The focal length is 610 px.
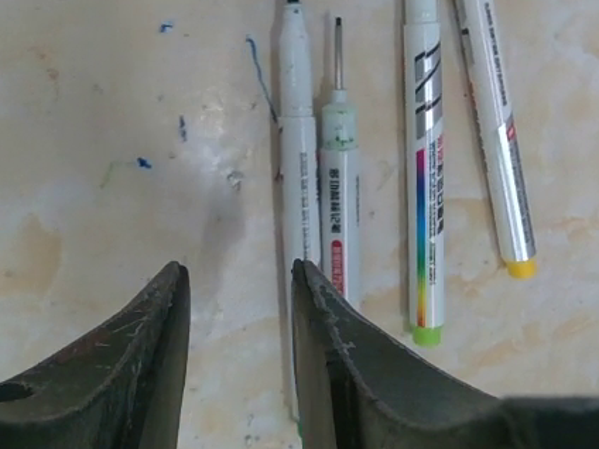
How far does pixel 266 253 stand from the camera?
17.8 cm

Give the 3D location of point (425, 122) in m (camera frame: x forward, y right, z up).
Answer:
(0.179, 0.036, 0.030)

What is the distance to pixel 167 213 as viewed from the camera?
16.4 centimetres

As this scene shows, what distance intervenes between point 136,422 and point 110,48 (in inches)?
3.99

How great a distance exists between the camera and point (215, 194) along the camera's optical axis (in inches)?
6.58

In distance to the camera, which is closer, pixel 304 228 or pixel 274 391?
pixel 304 228

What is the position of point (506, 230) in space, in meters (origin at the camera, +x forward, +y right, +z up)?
(0.205, 0.067, -0.002)

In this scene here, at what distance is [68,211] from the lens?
0.153 meters

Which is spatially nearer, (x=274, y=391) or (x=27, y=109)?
(x=27, y=109)

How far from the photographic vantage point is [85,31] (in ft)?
0.469

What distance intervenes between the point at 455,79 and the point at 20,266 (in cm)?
13.6

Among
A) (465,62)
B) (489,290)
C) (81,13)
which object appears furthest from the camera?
(489,290)

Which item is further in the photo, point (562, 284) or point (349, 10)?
point (562, 284)

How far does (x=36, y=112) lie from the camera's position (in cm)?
14.4

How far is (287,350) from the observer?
0.190 m

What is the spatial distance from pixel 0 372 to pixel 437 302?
0.131 metres

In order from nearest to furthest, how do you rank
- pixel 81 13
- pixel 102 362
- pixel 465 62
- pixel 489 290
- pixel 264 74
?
1. pixel 102 362
2. pixel 81 13
3. pixel 264 74
4. pixel 465 62
5. pixel 489 290

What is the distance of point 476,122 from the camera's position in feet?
0.638

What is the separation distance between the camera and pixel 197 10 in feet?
0.498

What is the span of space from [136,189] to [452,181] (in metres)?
0.099

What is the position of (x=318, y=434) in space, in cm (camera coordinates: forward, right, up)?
(9.4, 0.3, -3.1)
